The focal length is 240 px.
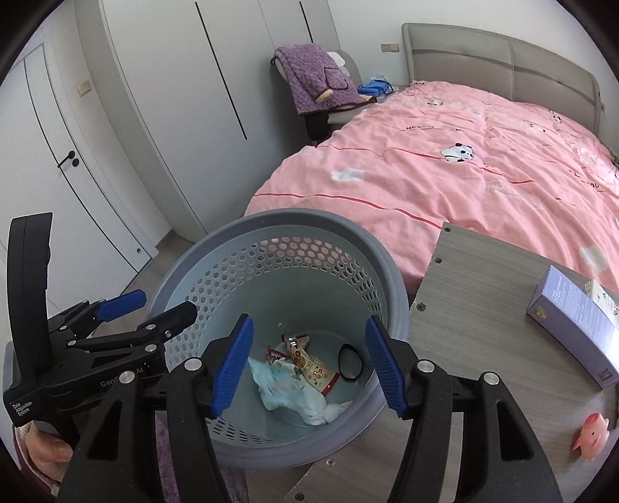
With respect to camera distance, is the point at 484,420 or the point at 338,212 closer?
the point at 484,420

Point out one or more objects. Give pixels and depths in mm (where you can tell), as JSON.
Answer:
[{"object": "lilac box", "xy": [573, 321]}, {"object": "small red wrapper", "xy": [276, 354], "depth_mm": 401}, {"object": "small pink pig toy", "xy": [592, 435]}, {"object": "wood-grain table", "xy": [484, 310], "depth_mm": 163}]

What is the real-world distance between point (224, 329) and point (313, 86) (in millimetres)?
1266

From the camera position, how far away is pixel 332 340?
0.41 m

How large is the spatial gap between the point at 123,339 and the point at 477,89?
2027mm

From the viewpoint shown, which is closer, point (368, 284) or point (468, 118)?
point (368, 284)

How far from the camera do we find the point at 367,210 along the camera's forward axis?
1.290 feet

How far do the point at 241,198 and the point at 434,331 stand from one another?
136.3 cm

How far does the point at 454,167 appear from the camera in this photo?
1.394 feet

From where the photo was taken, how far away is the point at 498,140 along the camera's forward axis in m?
0.51

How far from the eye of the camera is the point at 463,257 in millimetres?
204

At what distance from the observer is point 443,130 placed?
0.56 metres

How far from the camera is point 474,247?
207mm

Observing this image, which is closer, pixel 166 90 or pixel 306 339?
pixel 306 339

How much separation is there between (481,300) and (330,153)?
1.735ft

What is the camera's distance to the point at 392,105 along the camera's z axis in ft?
3.03

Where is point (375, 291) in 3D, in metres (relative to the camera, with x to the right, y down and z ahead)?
(0.062, 0.029, 0.216)

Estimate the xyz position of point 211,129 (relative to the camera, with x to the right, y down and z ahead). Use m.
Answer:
(-0.511, -0.675, 1.022)
